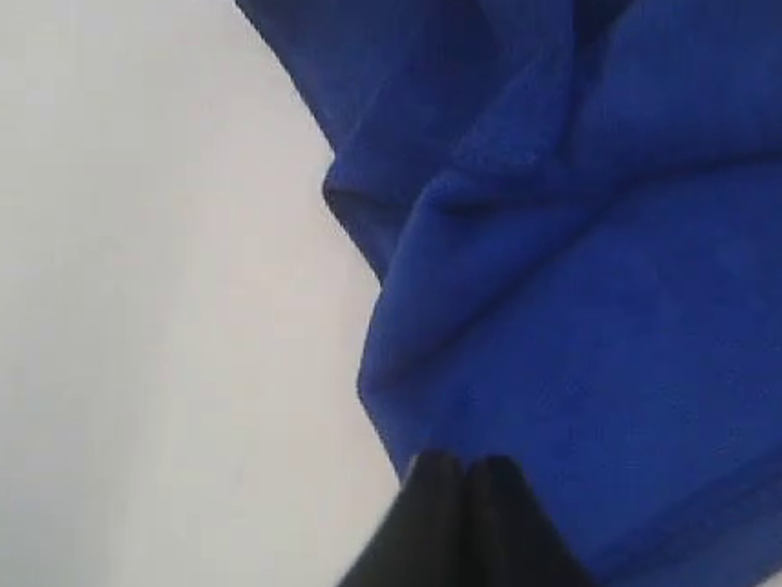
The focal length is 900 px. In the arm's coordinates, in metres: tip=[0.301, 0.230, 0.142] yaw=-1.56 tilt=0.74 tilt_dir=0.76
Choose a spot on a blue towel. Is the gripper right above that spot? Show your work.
Blue towel: at (686, 181)
Going straight down, the gripper lands at: (703, 484)
Gap right in the image ≈ -0.003 m
Gap up in the image ≈ 0.076 m
Image right, in the arm's axes = (cos(yaw), sin(yaw)) = (cos(-1.56), sin(-1.56)) = (0.011, -1.000)
Image up, in the arm's axes = (-sin(yaw), cos(yaw)) = (1.000, 0.011)
Move = gap right × image right + gap up × image up = -0.003 × (0.011, -1.000) + 0.076 × (1.000, 0.011) = (0.076, 0.004) m
New position = tip + move = (0.301, 0.230) + (0.076, 0.004) = (0.377, 0.234) m
Length of the move = √(0.076² + 0.004²) = 0.076 m
Lined up (within 0.02 m)? 0.076 ≥ 0.02, so no
